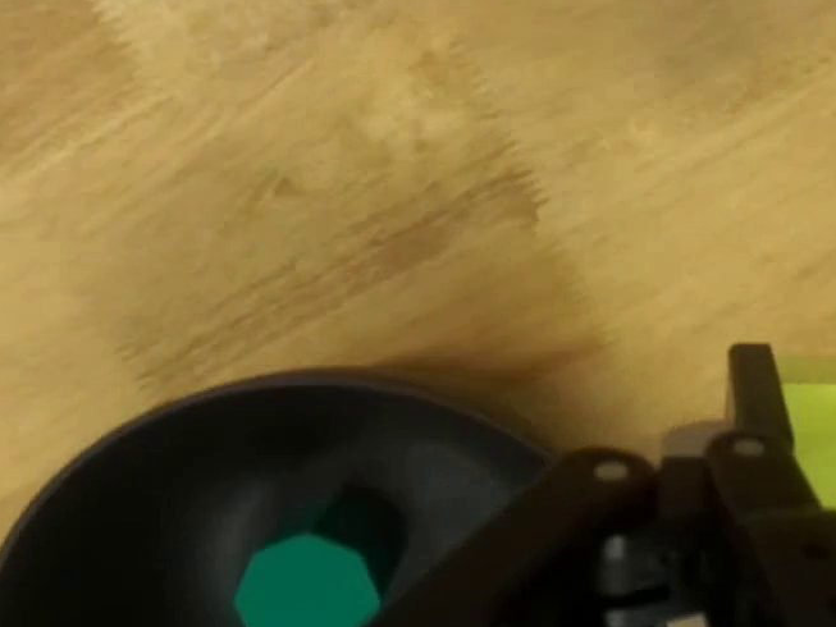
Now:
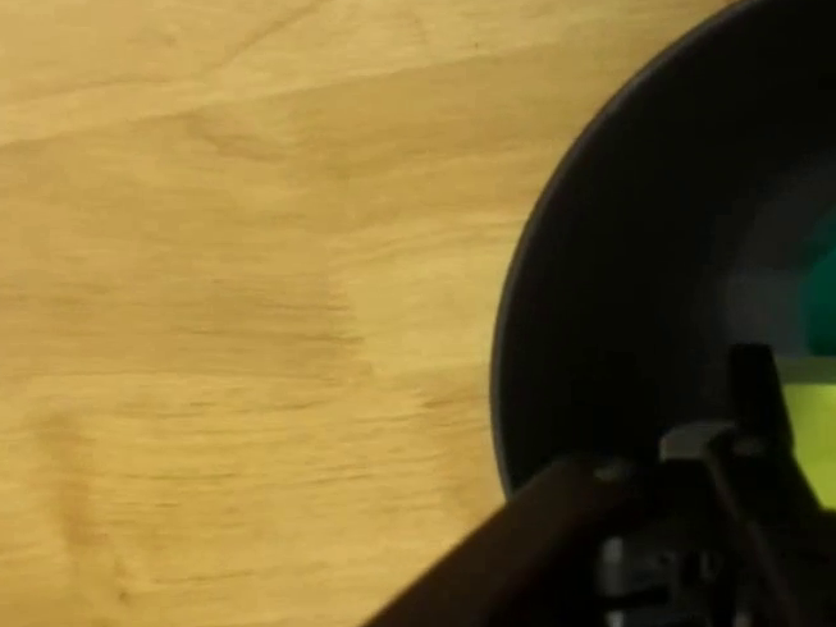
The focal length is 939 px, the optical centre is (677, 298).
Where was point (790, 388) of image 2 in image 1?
on the gripper
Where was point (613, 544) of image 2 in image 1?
on the gripper
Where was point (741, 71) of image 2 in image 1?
[115, 495]
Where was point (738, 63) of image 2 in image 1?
[101, 497]
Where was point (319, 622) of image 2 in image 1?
out of view
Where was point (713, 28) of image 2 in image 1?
[43, 502]
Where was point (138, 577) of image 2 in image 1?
out of view
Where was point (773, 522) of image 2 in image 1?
on the gripper
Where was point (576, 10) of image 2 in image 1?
[47, 451]
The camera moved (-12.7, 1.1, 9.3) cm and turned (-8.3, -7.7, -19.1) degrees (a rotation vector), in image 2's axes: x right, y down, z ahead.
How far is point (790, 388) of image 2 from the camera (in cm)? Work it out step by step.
In image 1: it moves with the camera, so can't triangulate
Depth by eye ≈ 16.1 cm
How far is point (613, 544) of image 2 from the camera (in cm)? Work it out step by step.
In image 1: it moves with the camera, so can't triangulate
Depth by eye ≈ 11.1 cm
